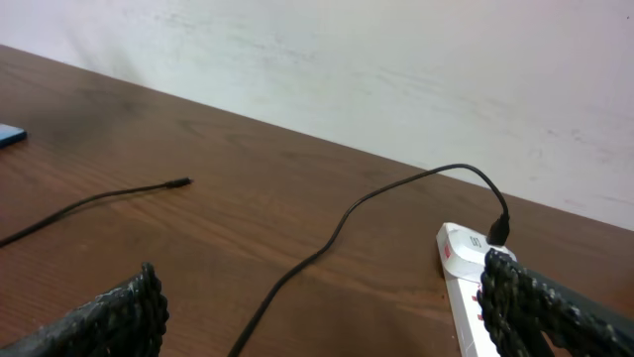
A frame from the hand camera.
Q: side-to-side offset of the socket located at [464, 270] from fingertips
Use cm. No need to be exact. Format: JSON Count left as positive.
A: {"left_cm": -15}
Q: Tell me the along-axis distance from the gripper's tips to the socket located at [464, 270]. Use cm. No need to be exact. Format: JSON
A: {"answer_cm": 19}
